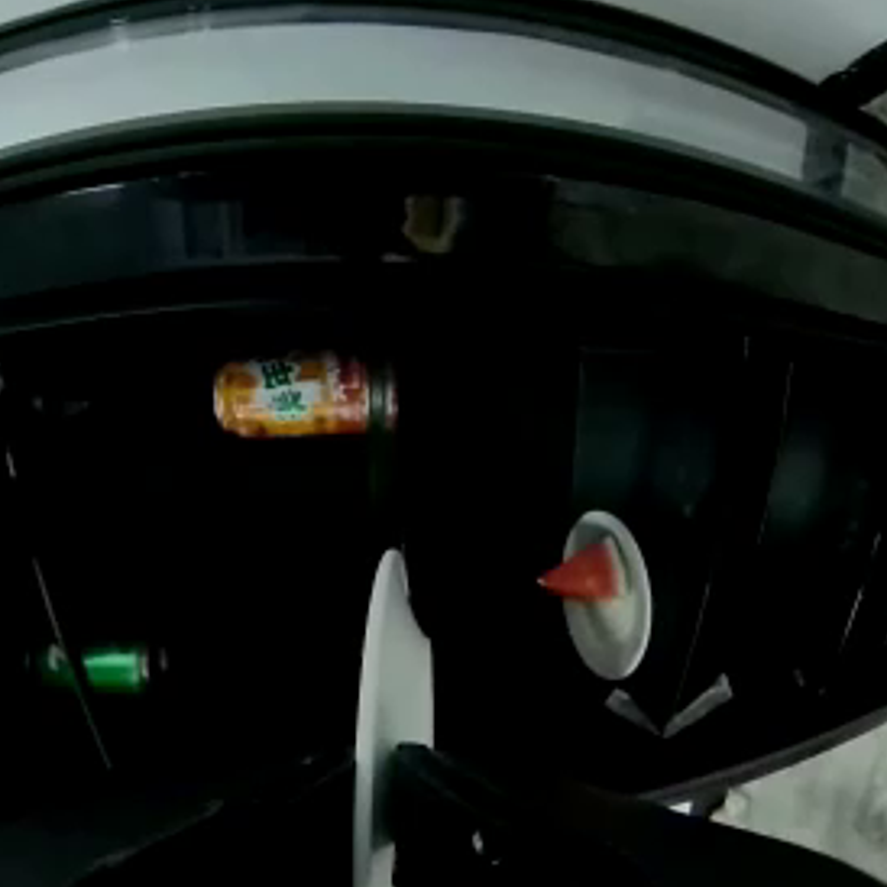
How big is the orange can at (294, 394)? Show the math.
Real size ≈ 12.2 cm
Edges: (215, 394), (393, 394)
Apparent size = 393 - 215 = 178 px
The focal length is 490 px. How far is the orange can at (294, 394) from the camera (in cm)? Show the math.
Distance = focal length · real size / apparent size = 490 · 12.2 / 178 = 33.6 cm
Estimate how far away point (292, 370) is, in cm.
31.9
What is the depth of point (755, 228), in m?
0.12
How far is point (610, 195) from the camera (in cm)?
12.2
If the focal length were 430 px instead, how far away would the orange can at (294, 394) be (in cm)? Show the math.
Distance = focal length · real size / apparent size = 430 · 12.2 / 178 = 29.5 cm
